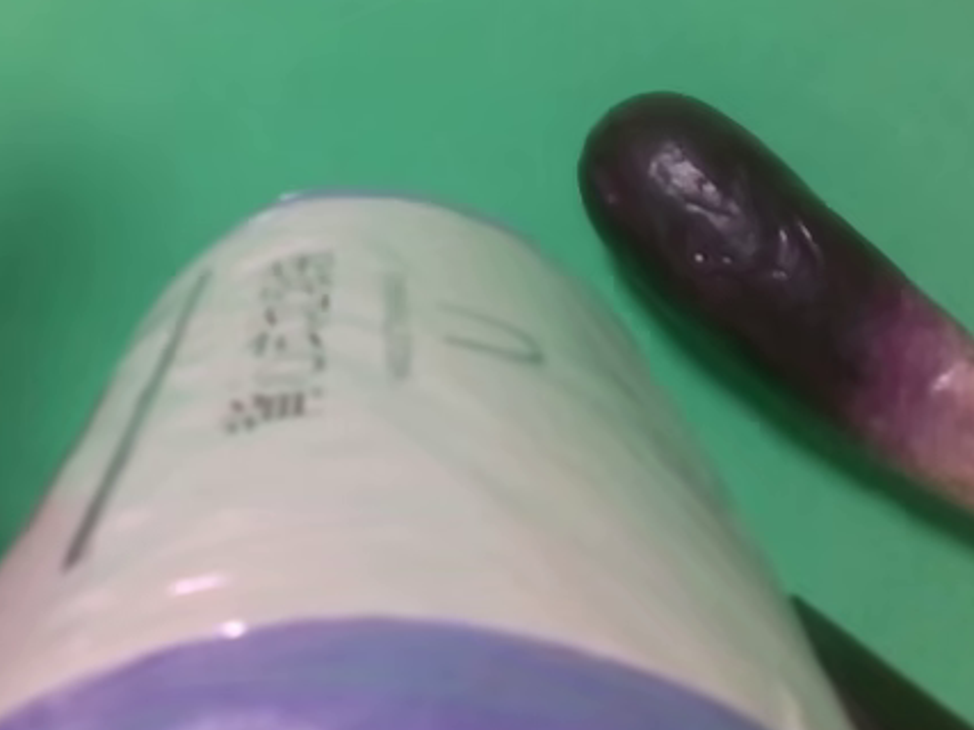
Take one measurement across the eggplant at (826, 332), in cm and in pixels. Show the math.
Real size ≈ 3.7 cm
Opposite edges: (781, 385), (889, 261)
Size in the image = √((889 − 781)² + (385 − 261)²) = 164 px
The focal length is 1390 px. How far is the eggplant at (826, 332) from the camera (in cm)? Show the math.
Distance = focal length × real size ÷ size in the image = 1390 × 3.7 ÷ 164 = 31.4 cm
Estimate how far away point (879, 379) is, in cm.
31.4
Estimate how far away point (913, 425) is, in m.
0.31
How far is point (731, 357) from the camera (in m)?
0.34
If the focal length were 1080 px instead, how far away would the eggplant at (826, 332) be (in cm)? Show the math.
Distance = focal length × real size ÷ size in the image = 1080 × 3.7 ÷ 164 = 24.4 cm
